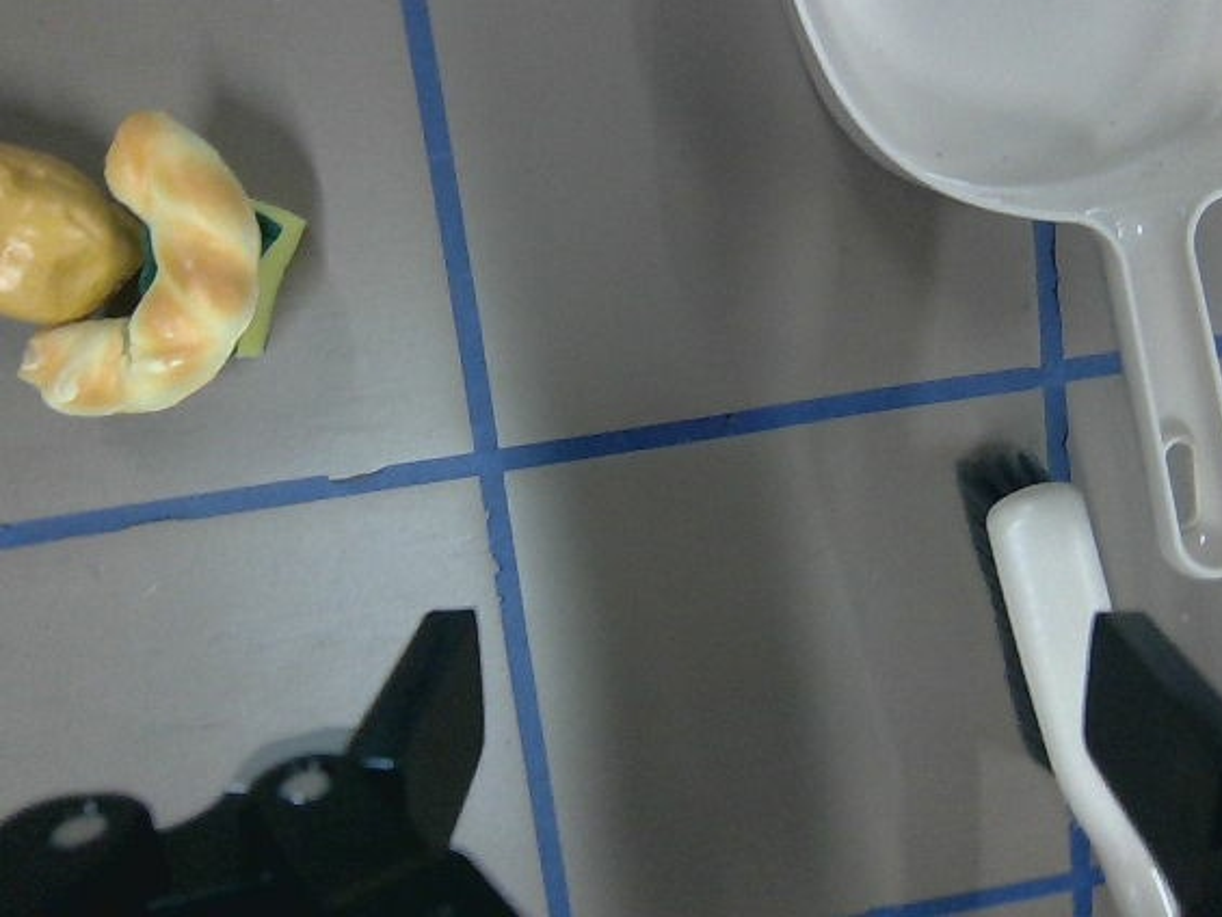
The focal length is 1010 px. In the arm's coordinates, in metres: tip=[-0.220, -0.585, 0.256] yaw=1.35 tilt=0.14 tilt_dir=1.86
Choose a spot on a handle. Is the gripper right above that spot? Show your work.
Handle: pixel (1203, 522)
Going straight down, the gripper lands at: (673, 404)
Offset right in the image ≈ 0.179 m
Offset up in the image ≈ -0.036 m
Image right, in the arm's axes = (cos(yaw), sin(yaw)) = (cos(1.35), sin(1.35)) = (0.219, 0.976)
Image up, in the arm's axes = (-sin(yaw), cos(yaw)) = (-0.976, 0.219)
Move = offset right × image right + offset up × image up = 0.179 × (0.219, 0.976) + (-0.036) × (-0.976, 0.219) = (0.074, 0.167) m
Target = tip + move = (-0.220, -0.585) + (0.074, 0.167) = (-0.146, -0.418) m
Distance to move = √(0.074² + 0.167²) = 0.183 m
Lined up (within 0.02 m)? 0.183 ≥ 0.02, so no
